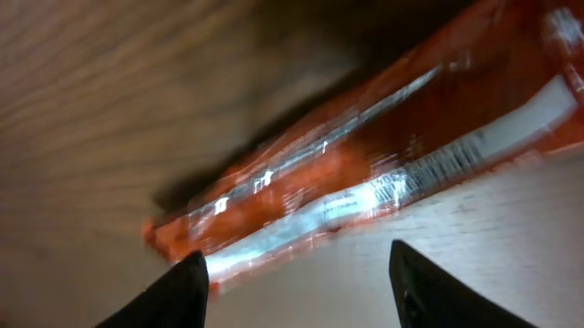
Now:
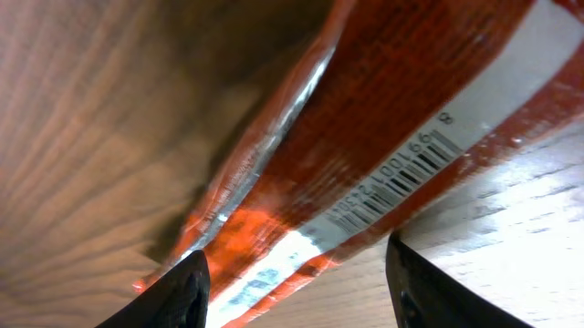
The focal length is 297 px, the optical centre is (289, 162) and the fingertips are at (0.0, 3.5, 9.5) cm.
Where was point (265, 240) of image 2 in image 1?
[299, 198]
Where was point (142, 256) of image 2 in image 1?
[149, 200]
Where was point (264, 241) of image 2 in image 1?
[297, 198]
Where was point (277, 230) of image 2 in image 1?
[315, 191]
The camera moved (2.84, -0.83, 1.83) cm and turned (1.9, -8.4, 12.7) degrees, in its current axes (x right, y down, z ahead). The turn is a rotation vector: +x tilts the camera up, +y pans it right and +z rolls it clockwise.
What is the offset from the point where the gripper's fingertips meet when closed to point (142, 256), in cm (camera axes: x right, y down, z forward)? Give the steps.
In image 1: (149, 200)
Lens distortion: small
Without the rotation = (149, 200) rotated by (-1.9, 8.4, -12.7) degrees = (210, 232)
Disparity in x = 210 - 142 = 68 px
Pixels from centre = 210 - 289 = -79 px
Depth = (focal length * move right - pixels from centre * move ahead) / disparity = (297 * 2.84 - (-79) * 1.83) / 68 = (843.48 - (-144.57)) / 68 = 988.05 / 68 = 14.5 cm
Right of the camera = (x - centre x) * depth / focal length = (142 - 289) * 14.5 / 297 = -7.2 cm
Down from the camera = (y - centre y) * depth / focal length = (256 - 162) * 14.5 / 297 = 4.6 cm
Offset = (right, down, depth) - fingertips = (-7.2, 4.6, 14.5) - (0.0, 3.5, 9.5) = (-7.2, 1.1, 5.0) cm
Would closing now pinch that exact spot? no
